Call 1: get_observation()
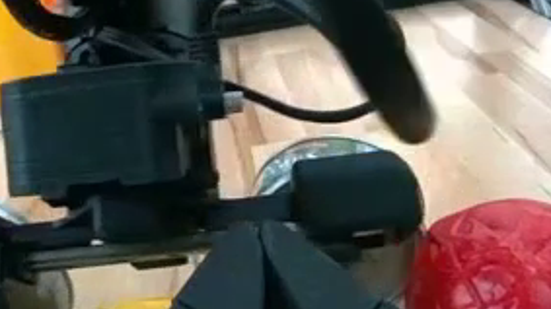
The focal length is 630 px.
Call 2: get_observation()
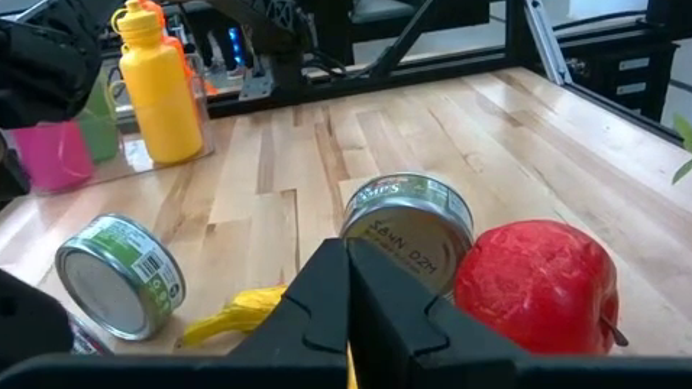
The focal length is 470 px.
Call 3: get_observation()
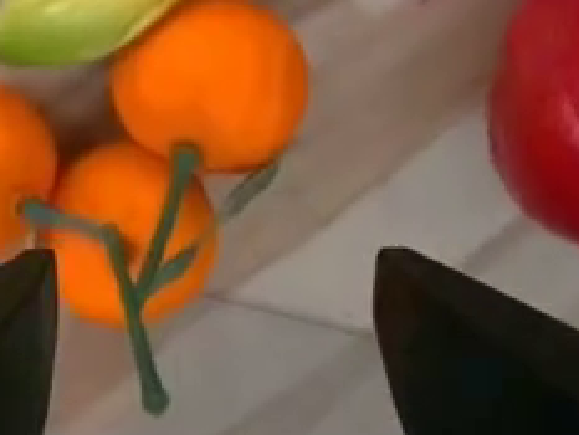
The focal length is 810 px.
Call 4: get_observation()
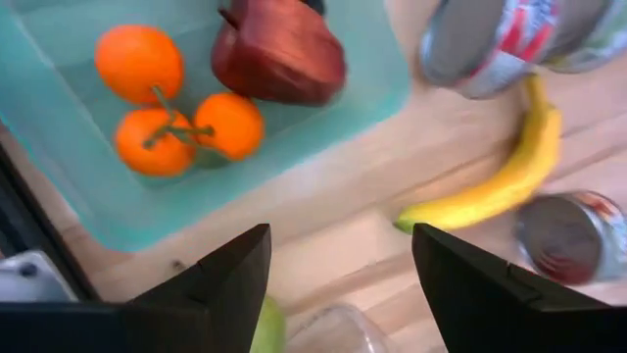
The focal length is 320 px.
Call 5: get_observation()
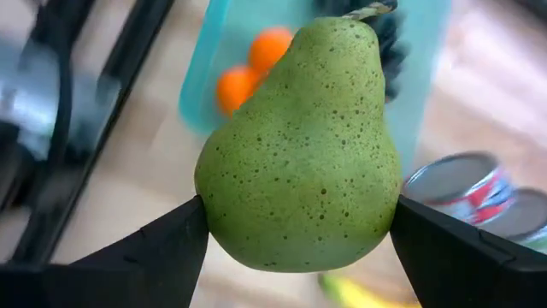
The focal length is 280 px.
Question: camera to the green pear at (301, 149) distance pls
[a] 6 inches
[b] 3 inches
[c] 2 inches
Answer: [b] 3 inches

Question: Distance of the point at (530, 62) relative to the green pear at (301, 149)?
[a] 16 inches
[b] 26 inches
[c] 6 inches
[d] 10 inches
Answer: [a] 16 inches

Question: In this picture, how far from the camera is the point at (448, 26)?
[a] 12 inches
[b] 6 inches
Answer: [a] 12 inches

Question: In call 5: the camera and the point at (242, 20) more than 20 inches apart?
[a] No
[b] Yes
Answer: [a] No

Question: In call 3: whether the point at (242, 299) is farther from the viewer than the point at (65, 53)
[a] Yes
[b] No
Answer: [a] Yes

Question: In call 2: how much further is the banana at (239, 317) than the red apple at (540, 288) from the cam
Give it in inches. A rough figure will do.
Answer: 3 inches

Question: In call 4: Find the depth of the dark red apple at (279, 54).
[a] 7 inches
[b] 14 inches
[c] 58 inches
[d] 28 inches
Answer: [a] 7 inches

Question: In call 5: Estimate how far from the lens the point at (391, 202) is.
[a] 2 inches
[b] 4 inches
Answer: [b] 4 inches

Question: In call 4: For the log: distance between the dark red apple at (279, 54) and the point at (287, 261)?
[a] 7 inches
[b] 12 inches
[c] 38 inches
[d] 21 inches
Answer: [a] 7 inches

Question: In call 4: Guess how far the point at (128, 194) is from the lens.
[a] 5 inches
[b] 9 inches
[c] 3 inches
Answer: [b] 9 inches

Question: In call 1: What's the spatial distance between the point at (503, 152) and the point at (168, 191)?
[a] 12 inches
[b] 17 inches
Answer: [a] 12 inches

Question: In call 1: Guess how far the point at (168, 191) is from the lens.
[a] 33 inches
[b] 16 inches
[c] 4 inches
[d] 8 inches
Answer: [d] 8 inches

